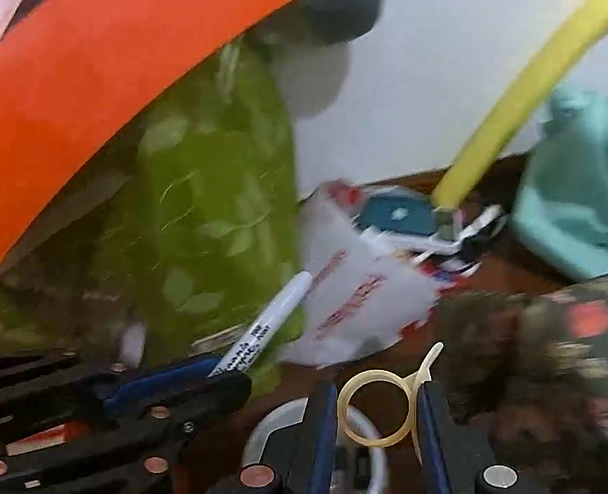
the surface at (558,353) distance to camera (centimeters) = 20.6
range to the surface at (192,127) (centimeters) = 29.3
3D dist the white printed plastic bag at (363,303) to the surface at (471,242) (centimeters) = 28.4
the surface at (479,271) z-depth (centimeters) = 79.2
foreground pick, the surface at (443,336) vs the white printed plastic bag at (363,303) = surface at (443,336)
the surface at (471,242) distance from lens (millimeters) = 798
